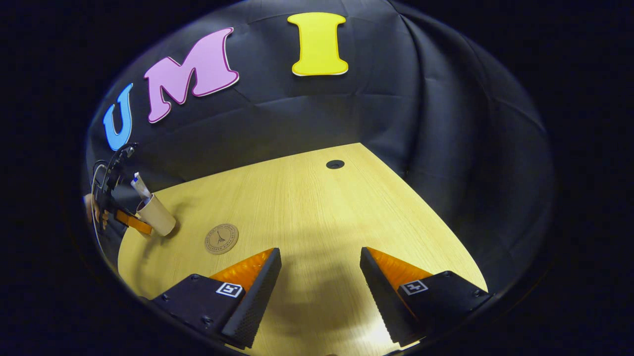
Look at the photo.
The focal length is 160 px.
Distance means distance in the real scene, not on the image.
Measure point (358, 139) to point (432, 257), straight line.
Answer: 50.0 cm.
Distance from camera: which is greater, point (419, 217) or point (225, 133)?
Answer: Point (225, 133).
Find the distance between point (358, 139) and the camera.
Answer: 56.0 cm.
Is point (215, 237) nearer the camera than point (432, 257), or is it the reverse?
Answer: Point (432, 257).
How far is point (202, 139) from where the picture was taken?
Answer: 41.5 cm.
What's the camera's distance to point (416, 190)?
Answer: 53.4 cm.
